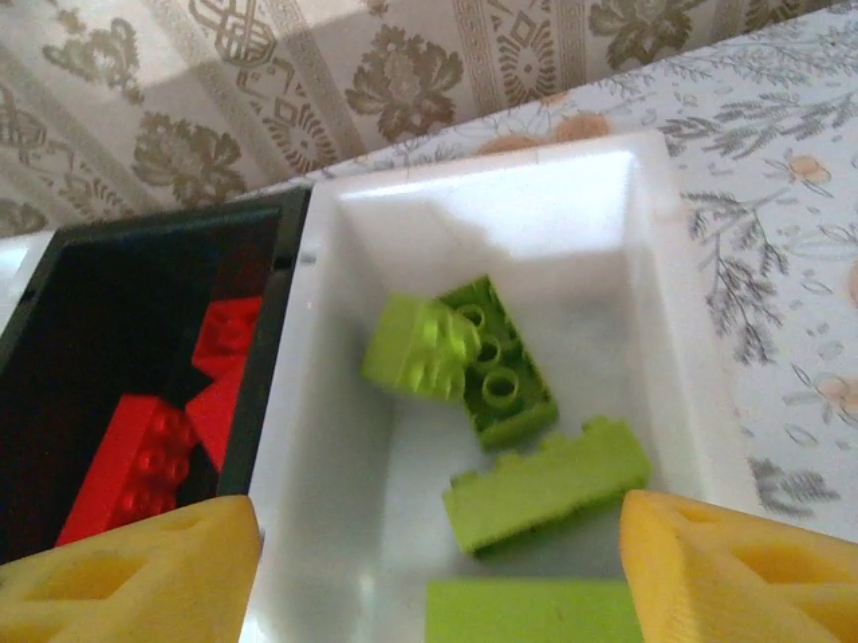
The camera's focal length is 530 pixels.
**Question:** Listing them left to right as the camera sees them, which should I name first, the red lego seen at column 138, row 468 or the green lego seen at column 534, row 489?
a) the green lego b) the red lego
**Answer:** b)

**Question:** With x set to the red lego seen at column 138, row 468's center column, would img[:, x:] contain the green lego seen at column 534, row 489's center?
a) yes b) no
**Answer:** a)

